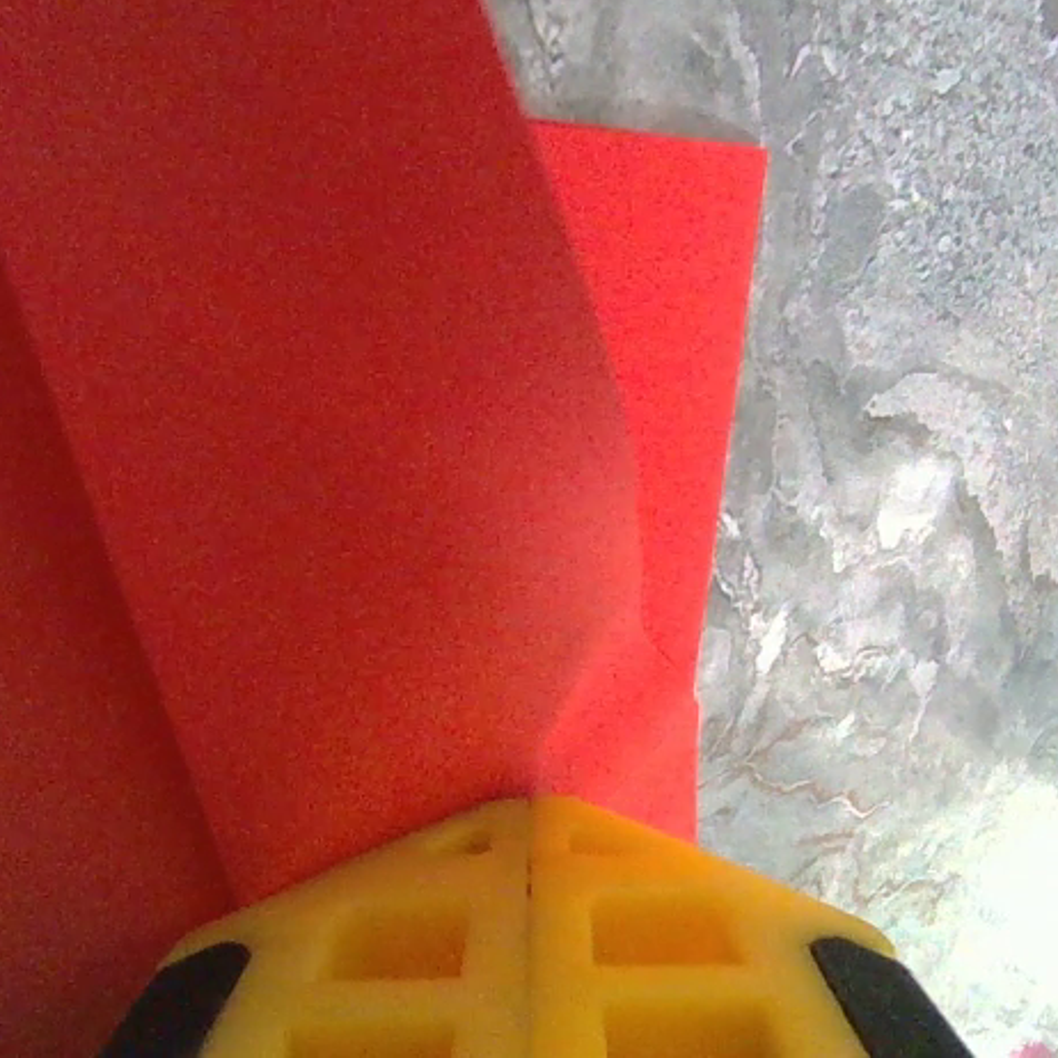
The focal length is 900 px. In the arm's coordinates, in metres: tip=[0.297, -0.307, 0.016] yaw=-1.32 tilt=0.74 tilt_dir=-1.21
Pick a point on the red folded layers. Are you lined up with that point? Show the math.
Red folded layers: at (291, 417)
Spot straight below the gripper: (506, 836)
Error right in the image ≈ -0.021 m
Error up in the image ≈ 0.050 m
Image right, in the arm's axes = (cos(yaw), sin(yaw)) = (cos(-1.32), sin(-1.32)) = (0.248, -0.969)
Image up, in the arm's axes = (-sin(yaw), cos(yaw)) = (0.969, 0.248)
Move = error right × image right + error up × image up = -0.021 × (0.248, -0.969) + 0.050 × (0.969, 0.248) = (0.043, 0.033) m
Target = tip + move = (0.297, -0.307) + (0.043, 0.033) = (0.340, -0.274) m
Distance to move = √(0.043² + 0.033²) = 0.054 m
Lined up (within 0.02 m)? 0.054 ≥ 0.02, so no
